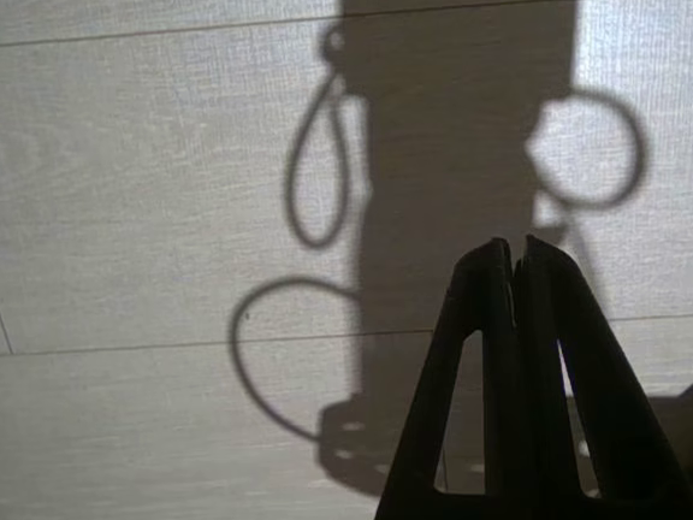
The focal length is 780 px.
Say the depth of point (639,126).
[a] 0.69 metres
[b] 0.28 metres
[c] 0.44 metres
[d] 1.07 metres
[c] 0.44 metres
Which is closest to the camera between point (81,451) and point (202,228)?
[a] point (202,228)
[b] point (81,451)
[a] point (202,228)
Estimate the camera's range to point (350,447).
[a] 0.29 metres
[b] 0.54 metres
[b] 0.54 metres
Camera distance of point (431,60)?
[a] 0.44 metres
[b] 0.28 metres
[a] 0.44 metres
Distance, point (295,106) to point (80,504)?
[a] 0.17 metres
[b] 0.34 metres
[b] 0.34 metres
Looking at this photo, what's the depth of point (295,106)?
[a] 2.26 metres
[b] 1.33 metres
[c] 0.79 metres
[d] 0.46 metres
[d] 0.46 metres
Tell me how far into the scene point (80,504) sits, measured from the camera.
[a] 0.31 metres
[b] 0.60 metres
[b] 0.60 metres
